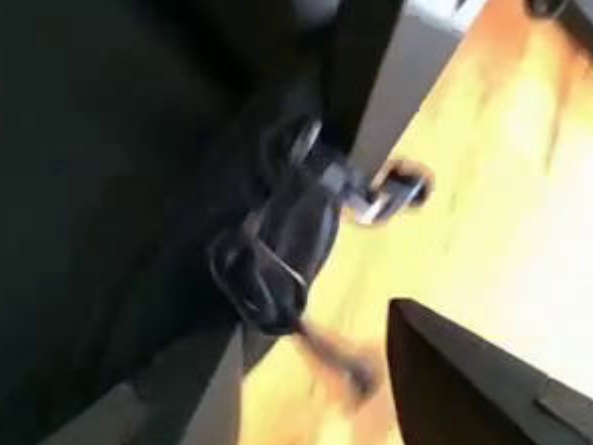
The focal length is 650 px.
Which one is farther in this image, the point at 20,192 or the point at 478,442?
the point at 20,192

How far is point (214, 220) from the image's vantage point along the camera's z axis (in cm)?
10.7

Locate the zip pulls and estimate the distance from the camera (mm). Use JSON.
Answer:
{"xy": [290, 236], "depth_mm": 104}

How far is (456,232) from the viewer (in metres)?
0.349

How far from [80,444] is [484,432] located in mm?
42

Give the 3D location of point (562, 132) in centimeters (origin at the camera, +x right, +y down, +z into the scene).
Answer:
(16.9, -5.7, 42.2)

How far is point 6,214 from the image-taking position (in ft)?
0.724

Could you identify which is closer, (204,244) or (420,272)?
(204,244)

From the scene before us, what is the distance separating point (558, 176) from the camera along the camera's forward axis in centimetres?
41.1

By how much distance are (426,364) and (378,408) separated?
22.4 centimetres

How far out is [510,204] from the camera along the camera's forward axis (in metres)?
0.379

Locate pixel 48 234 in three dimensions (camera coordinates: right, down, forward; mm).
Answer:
(-89, 4, 227)

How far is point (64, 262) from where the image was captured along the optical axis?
0.229m

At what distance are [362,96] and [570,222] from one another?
13.46 inches

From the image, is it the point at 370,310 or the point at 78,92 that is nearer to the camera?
the point at 78,92

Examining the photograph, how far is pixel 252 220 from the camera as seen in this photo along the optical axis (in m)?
0.104

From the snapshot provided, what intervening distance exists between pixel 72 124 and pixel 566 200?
30.6 cm

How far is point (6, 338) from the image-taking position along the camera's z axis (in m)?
0.213
